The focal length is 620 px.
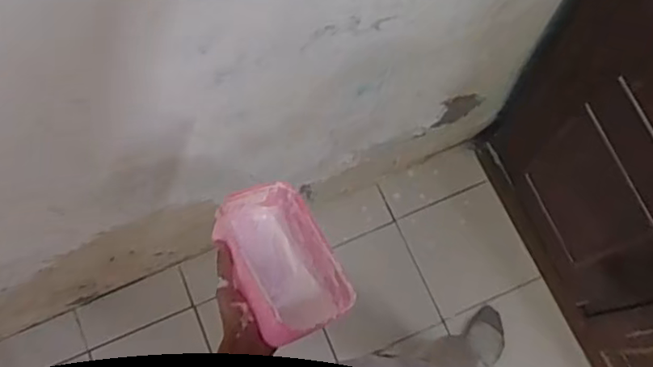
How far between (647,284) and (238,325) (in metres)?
0.911

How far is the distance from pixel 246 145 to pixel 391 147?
472 mm

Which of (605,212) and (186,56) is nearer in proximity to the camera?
(186,56)

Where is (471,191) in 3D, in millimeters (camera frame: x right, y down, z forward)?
(409, 24, 1752)

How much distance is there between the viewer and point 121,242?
137.0 cm

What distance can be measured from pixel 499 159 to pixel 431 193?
0.223 meters

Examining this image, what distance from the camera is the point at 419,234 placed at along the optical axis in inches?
69.35

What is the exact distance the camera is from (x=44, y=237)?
1.157 meters

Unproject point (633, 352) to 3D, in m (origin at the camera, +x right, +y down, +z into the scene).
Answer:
(0.681, 0.376, 1.380)

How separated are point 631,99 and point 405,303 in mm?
873

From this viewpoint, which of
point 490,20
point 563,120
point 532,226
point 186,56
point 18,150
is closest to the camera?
point 186,56

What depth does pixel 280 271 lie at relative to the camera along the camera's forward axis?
82.4 cm

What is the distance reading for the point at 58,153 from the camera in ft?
3.188

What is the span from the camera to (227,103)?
948 mm

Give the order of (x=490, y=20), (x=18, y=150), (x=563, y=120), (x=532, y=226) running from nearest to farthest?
(x=18, y=150) < (x=490, y=20) < (x=563, y=120) < (x=532, y=226)

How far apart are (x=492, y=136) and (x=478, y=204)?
8.09 inches

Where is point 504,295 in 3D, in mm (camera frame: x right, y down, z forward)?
(480, 301, 1673)

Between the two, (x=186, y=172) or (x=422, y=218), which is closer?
(x=186, y=172)

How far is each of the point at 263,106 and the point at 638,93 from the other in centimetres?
60.9

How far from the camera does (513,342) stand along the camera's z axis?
65.27 inches

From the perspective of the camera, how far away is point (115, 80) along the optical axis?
75.8 centimetres

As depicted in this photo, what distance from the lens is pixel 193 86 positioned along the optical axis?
2.812 feet

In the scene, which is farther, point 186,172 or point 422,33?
point 186,172
